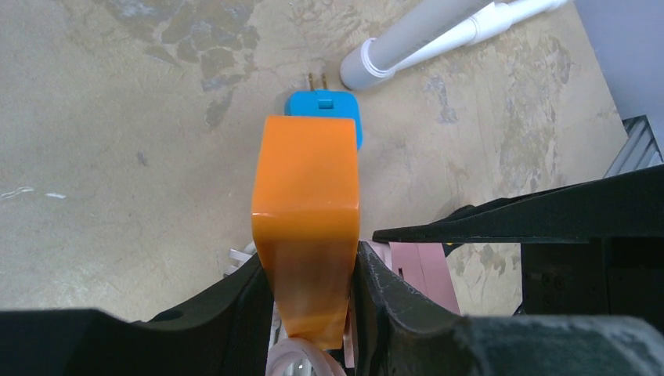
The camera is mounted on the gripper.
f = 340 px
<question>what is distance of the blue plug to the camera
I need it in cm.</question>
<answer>28.3 centimeters</answer>
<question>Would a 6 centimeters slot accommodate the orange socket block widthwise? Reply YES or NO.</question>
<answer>YES</answer>
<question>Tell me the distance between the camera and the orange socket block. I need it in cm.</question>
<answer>9.3 centimeters</answer>
